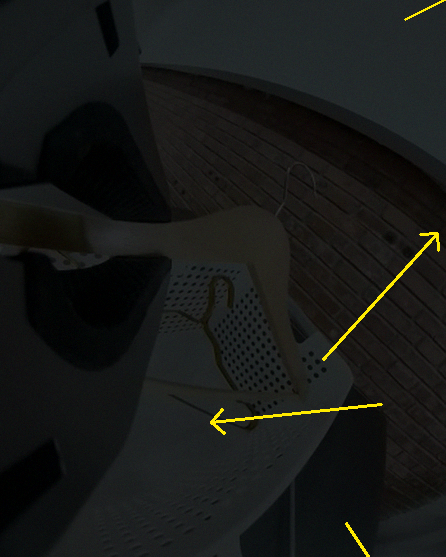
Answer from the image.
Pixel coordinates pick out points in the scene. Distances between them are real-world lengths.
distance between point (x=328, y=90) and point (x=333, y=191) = 34.5 centimeters
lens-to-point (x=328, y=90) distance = 36.5 centimeters
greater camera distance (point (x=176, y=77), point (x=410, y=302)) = Point (x=176, y=77)
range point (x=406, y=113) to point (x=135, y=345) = 70.2 centimeters
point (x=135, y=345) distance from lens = 7.8 centimeters
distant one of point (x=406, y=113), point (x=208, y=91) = Point (x=208, y=91)
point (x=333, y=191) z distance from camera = 53.3 centimeters
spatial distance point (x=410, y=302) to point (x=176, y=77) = 208.8 centimeters
